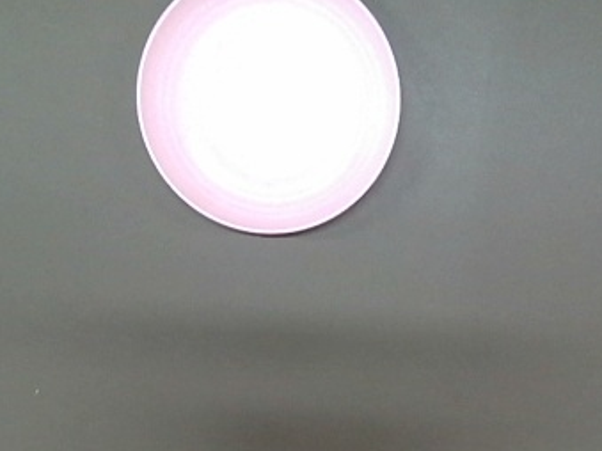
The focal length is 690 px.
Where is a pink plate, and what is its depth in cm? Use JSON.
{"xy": [267, 84], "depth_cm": 52.6}
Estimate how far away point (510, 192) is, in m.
0.551
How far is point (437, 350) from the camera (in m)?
0.570
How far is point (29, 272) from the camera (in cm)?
55.6
